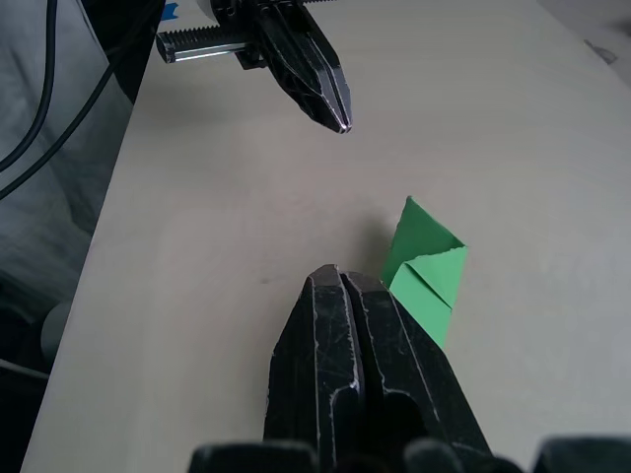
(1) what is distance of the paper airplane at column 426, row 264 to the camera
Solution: 6.6 inches
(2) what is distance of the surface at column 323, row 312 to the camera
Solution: 2.8 inches
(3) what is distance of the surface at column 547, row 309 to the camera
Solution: 8.1 inches
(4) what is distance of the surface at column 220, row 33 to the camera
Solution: 8.2 inches
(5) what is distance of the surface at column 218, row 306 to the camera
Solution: 8.5 inches
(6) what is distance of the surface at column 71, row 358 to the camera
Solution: 8.1 inches
